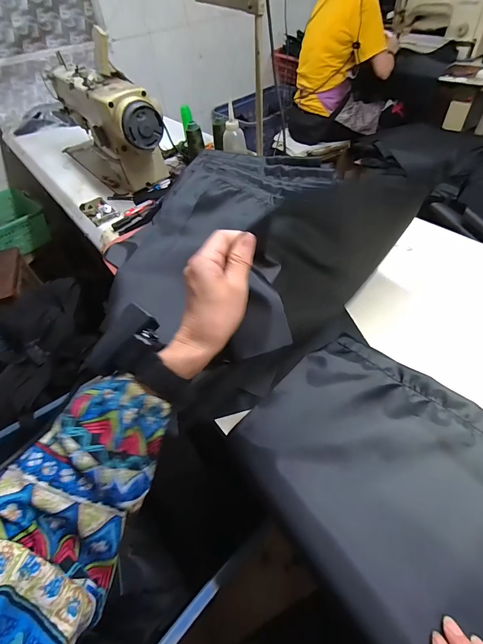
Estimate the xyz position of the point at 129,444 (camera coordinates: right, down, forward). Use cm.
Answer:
(-9.5, 10.4, 26.3)

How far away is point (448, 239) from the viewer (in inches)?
22.08

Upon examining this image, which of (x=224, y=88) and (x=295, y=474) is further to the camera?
(x=224, y=88)

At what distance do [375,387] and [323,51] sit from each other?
151.2cm

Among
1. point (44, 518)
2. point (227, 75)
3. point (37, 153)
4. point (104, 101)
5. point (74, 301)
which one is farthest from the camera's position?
point (227, 75)

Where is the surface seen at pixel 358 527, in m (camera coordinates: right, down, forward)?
(0.120, 0.209, 0.316)

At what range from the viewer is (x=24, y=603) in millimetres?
196

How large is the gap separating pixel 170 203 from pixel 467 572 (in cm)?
68.7

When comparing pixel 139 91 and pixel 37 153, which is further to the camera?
pixel 37 153

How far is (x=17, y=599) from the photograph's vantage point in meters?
0.20

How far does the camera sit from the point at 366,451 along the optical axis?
1.137 feet

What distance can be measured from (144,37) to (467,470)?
2083 millimetres

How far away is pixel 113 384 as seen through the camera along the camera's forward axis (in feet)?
0.89

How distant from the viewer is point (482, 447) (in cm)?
32.9

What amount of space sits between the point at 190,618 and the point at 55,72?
126.3 cm

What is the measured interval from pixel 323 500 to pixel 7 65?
1743mm

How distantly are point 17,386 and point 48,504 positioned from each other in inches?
23.89

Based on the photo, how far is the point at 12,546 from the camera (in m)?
0.21

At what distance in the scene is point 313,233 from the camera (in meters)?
0.34

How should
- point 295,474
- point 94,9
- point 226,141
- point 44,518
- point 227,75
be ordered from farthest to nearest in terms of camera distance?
1. point 227,75
2. point 94,9
3. point 226,141
4. point 295,474
5. point 44,518

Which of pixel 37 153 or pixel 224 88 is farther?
pixel 224 88

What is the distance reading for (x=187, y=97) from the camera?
1.87m

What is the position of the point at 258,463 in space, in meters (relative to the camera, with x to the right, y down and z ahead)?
(0.019, 0.166, 0.364)
